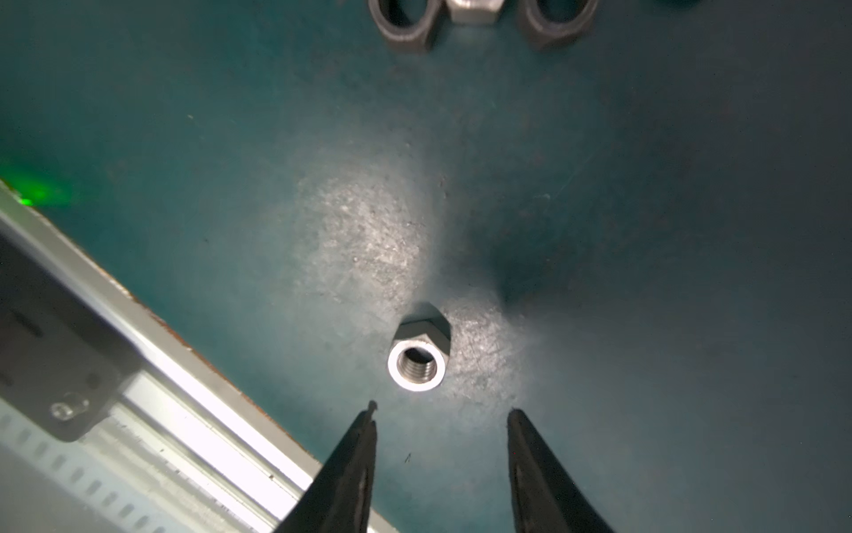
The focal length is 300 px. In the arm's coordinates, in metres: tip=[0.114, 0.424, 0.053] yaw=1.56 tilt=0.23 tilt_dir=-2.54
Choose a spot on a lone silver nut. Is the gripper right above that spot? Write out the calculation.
Lone silver nut: at (417, 364)
Going straight down, the gripper lands at: (445, 369)
Error right in the picture ≈ -0.013 m
Error up in the picture ≈ -0.003 m
Picture right, in the arm's axes = (cos(yaw), sin(yaw)) = (cos(1.56), sin(1.56)) = (0.011, 1.000)
Picture up, in the arm's axes = (-sin(yaw), cos(yaw)) = (-1.000, 0.011)
Move = error right × picture right + error up × picture up = -0.013 × (0.011, 1.000) + (-0.003) × (-1.000, 0.011) = (0.003, -0.013) m
Target = tip + move = (0.114, 0.424) + (0.003, -0.013) = (0.117, 0.411) m
Distance to move = √(0.003² + (-0.013)²) = 0.013 m
Lined up (within 0.02 m)? 0.013 < 0.02, so yes
